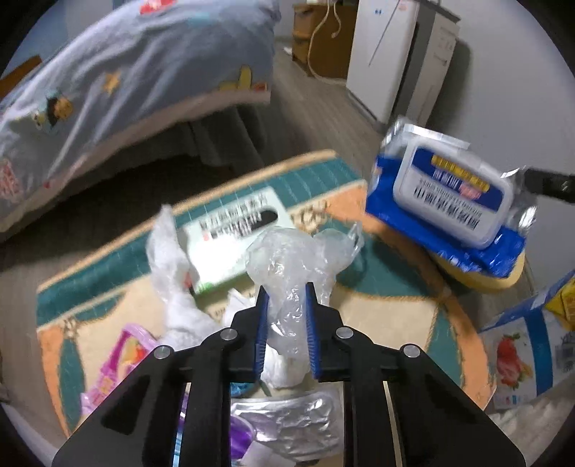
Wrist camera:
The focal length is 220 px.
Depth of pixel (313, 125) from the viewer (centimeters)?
That's 74.2 cm.
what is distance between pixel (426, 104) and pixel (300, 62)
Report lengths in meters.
Estimated: 0.917 m.
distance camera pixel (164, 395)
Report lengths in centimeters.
It's 4.7 cm away.
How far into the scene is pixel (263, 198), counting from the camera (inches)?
It's roughly 8.6 in from the lens.
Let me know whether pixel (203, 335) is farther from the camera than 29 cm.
No
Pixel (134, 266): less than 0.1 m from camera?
No
